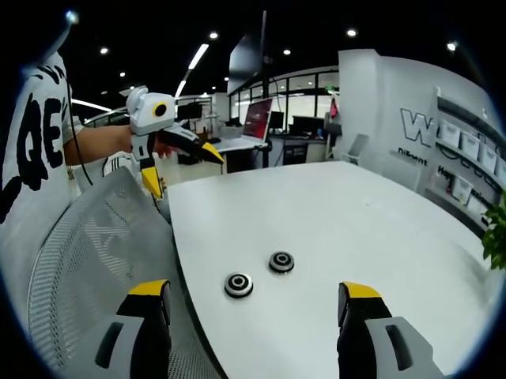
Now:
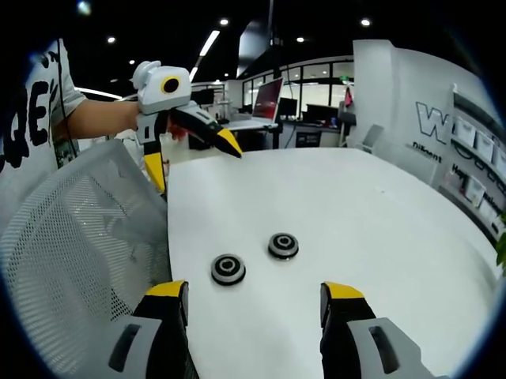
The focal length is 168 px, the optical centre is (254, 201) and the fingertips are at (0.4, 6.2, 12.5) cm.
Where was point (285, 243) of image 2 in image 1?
[283, 260]
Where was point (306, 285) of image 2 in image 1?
[303, 294]
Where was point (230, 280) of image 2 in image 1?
[241, 294]
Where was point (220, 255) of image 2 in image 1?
[232, 273]
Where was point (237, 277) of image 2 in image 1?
[246, 291]
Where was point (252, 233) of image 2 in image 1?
[253, 252]
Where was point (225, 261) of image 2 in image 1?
[236, 278]
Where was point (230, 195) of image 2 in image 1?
[228, 217]
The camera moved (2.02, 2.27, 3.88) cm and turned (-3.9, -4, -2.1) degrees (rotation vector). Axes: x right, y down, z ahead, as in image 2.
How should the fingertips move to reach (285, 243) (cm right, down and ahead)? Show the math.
Match in image 1: (283, 260)
Lens distortion: small
Without the rotation = (283, 260) rotated by (3.9, 4, 2.1) degrees = (293, 249)
Parallax in x = 293 − 285 = 8 px, too small to triangulate
Depth ≈ 22.5 cm
Right of the camera ≈ 4.2 cm
Down from the camera ≈ 5.9 cm
Offset = (right, down, depth) − fingertips = (4.2, 5.9, 22.5) − (0.4, 6.2, 12.5) = (3.8, -0.3, 10.0) cm
Is that point where the fingertips would close? no
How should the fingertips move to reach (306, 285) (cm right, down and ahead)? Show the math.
Match in image 1: (303, 294)
Lens distortion: too large to triangulate
Depth ≈ 18.7 cm
Right of the camera ≈ 6.6 cm
Down from the camera ≈ 10.7 cm
Offset = (right, down, depth) − fingertips = (6.6, 10.7, 18.7) − (0.4, 6.2, 12.5) = (6.2, 4.5, 6.2) cm
Is that point where the fingertips would close? no
